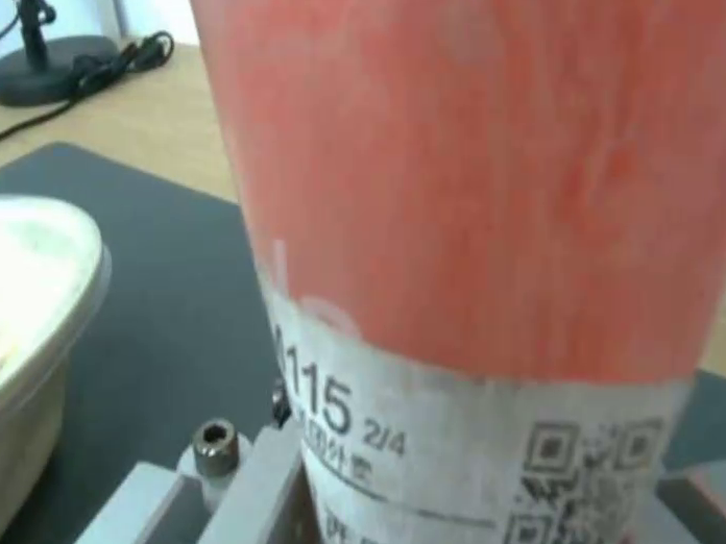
The spot at <140, 52> lies at roughly 627 millimeters from the camera.
Of the spot at <167, 375> and the spot at <11, 476>, the one sitting further away is the spot at <167, 375>.
From where the picture was taken, the spot at <183, 392> is about 206 millimeters away.
The spot at <95, 305> has a depth from the camera of 195 millimeters.
The Euclidean distance from the spot at <140, 52> to the spot at <63, 440> measures 526 millimeters.
